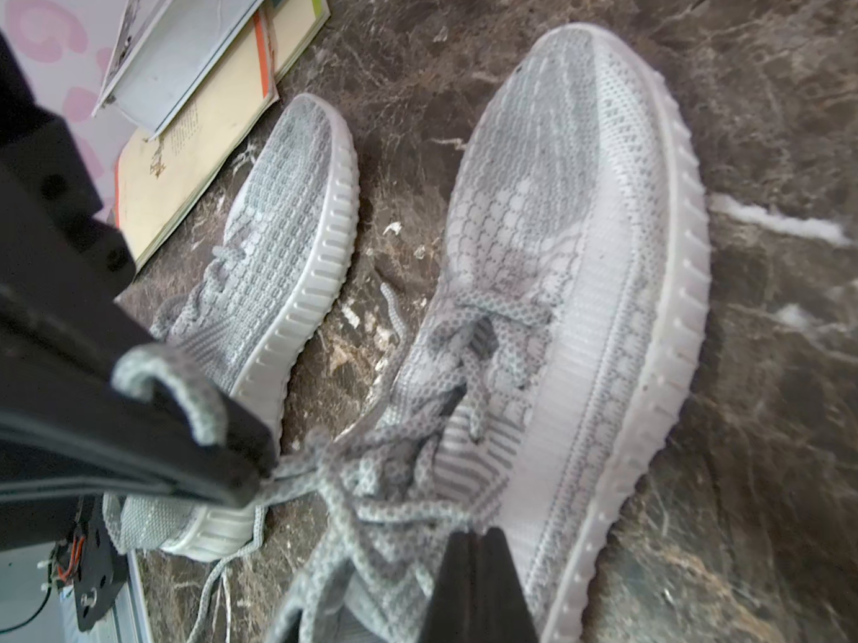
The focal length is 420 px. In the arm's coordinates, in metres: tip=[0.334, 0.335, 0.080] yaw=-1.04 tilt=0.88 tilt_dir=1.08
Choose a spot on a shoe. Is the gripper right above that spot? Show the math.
Shoe: at (520, 421)
Going straight down, the gripper lands at: (516, 536)
Gap right in the image ~ 0.004 m
Gap up in the image ~ 0.029 m
Image right, in the arm's axes = (cos(yaw), sin(yaw)) = (cos(-1.04), sin(-1.04)) = (0.506, -0.862)
Image up, in the arm's axes = (-sin(yaw), cos(yaw)) = (0.862, 0.506)
Move = gap right * image right + gap up * image up = 0.004 * (0.506, -0.862) + 0.029 * (0.862, 0.506) = (0.027, 0.011) m
New position = tip + move = (0.334, 0.335) + (0.027, 0.011) = (0.361, 0.346) m
Distance to move = sqrt(0.027**2 + 0.011**2) = 0.029 m
Lined up (within 0.02 m)? 0.029 >= 0.02, so no
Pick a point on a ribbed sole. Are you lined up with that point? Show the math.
Ribbed sole: at (669, 364)
Going straight down, the gripper lands at: (516, 536)
Gap right in the image ~ 0.041 m
Gap up in the image ~ 0.043 m
Image right, in the arm's axes = (cos(yaw), sin(yaw)) = (cos(-1.04), sin(-1.04)) = (0.506, -0.862)
Image up, in the arm's axes = (-sin(yaw), cos(yaw)) = (0.862, 0.506)
Move = gap right * image right + gap up * image up = 0.041 * (0.506, -0.862) + 0.043 * (0.862, 0.506) = (0.058, -0.014) m
New position = tip + move = (0.334, 0.335) + (0.058, -0.014) = (0.392, 0.321) m
Distance to move = sqrt(0.058**2 + (-0.014)**2) = 0.060 m
Lined up (within 0.02 m)? 0.060 >= 0.02, so no
